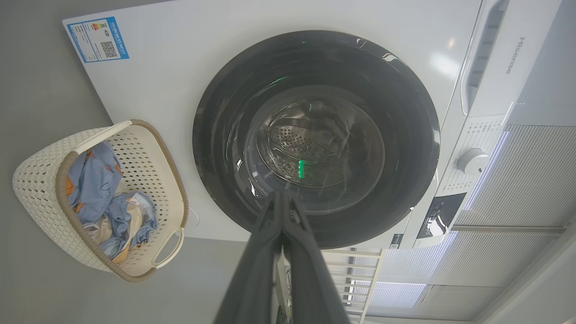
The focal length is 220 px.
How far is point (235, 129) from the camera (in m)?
0.429
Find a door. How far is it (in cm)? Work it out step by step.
Position in the image: (225, 103)
Edge pixels: (196, 110), (437, 164)
Apparent span = sqrt((437 - 196)^2 + (164 - 110)^2) = 247 px
Real span: about 45.0 cm
Depth = focal length * real span / apparent span = 220 * 45.0 / 247 = 40.1 cm
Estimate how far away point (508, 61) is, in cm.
33.9
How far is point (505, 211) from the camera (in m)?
1.456
